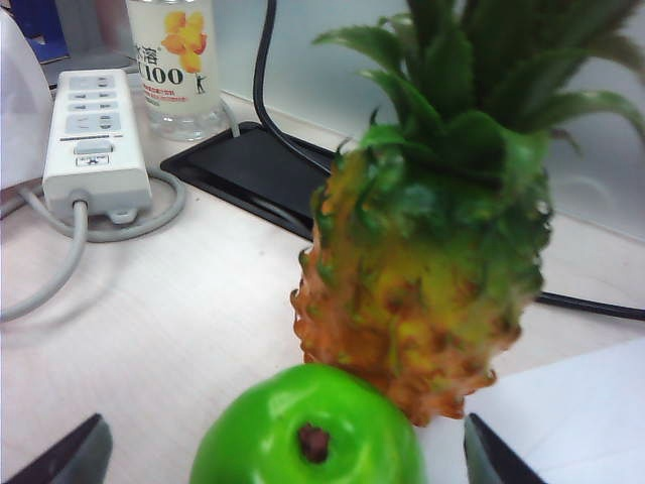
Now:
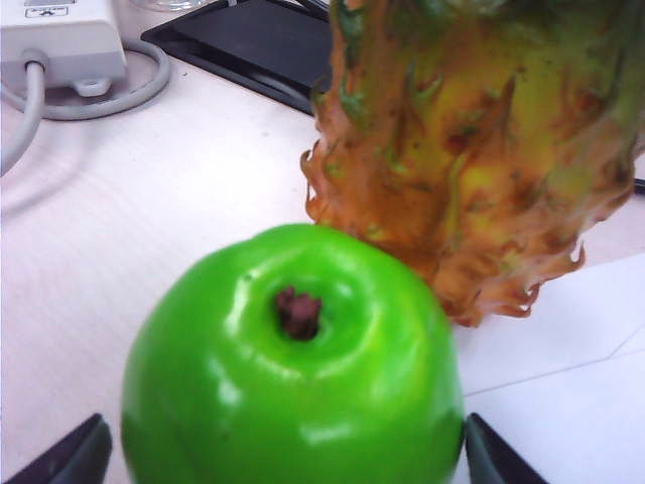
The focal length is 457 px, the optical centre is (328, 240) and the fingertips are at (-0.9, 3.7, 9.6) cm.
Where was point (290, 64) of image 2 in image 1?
[283, 192]
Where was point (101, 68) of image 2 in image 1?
[131, 200]
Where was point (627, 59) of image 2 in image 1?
[490, 264]
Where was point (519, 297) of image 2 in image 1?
[452, 405]
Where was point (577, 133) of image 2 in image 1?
[467, 305]
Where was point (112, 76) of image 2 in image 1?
[139, 206]
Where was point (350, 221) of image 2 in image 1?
[326, 347]
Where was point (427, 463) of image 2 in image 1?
out of view
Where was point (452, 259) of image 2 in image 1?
[397, 380]
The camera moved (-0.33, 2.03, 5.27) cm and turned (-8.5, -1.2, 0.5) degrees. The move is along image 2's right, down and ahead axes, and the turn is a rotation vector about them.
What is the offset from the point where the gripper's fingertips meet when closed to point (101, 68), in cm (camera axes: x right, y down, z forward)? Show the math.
Match in image 1: (131, 200)
Lens distortion: small
Without the rotation = (131, 200) rotated by (8.5, 1.2, -0.5) degrees = (137, 133)
Disparity in y = 133 - 68 = 65 px
Pixels from centre = 133 - 240 = -107 px
Depth = (focal length · move down - pixels from centre · move ahead) / disparity = (457 · 2.03 - (-107) · 5.27) / 65 = (927.71 - (-563.89)) / 65 = 1491.6 / 65 = 22.9 cm
Right of the camera = (x - centre x) · depth / focal length = (101 - 328) · 22.9 / 457 = -11.4 cm
Down from the camera = (y - centre y) · depth / focal length = (68 - 240) · 22.9 / 457 = -8.6 cm
From the fingertips = (right, down, depth) - fingertips = (-11.4, -8.6, 22.9) - (-0.9, 3.7, 9.6) = (-10.5, -12.3, 13.3) cm
Between the fingers? no
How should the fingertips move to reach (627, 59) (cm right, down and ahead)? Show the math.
Match in image 1: (490, 264)
Lens distortion: small
Without the rotation = (490, 264) rotated by (8.5, 1.2, -0.5) degrees = (501, 194)
Disparity in y = 194 - 59 = 135 px
Pixels from centre = 194 - 240 = -46 px
Depth = (focal length · move down - pixels from centre · move ahead) / disparity = (457 · 2.03 - (-46) · 5.27) / 135 = (927.71 - (-242.42)) / 135 = 1170.13 / 135 = 8.7 cm
Right of the camera = (x - centre x) · depth / focal length = (627 - 328) · 8.7 / 457 = 5.7 cm
Down from the camera = (y - centre y) · depth / focal length = (59 - 240) · 8.7 / 457 = -3.4 cm
From the fingertips = (right, down, depth) - fingertips = (5.7, -3.4, 8.7) - (-0.9, 3.7, 9.6) = (6.6, -7.1, -0.9) cm
Between the fingers? no
